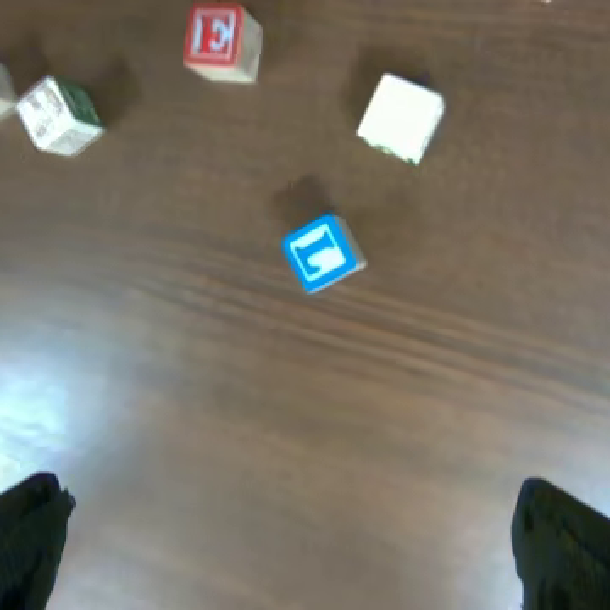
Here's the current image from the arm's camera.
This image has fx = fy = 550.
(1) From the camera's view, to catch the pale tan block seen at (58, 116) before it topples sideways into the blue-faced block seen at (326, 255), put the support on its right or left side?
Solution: right
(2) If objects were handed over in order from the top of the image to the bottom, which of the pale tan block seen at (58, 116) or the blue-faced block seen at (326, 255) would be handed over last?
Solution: the blue-faced block
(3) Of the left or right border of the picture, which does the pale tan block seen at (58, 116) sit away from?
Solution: right
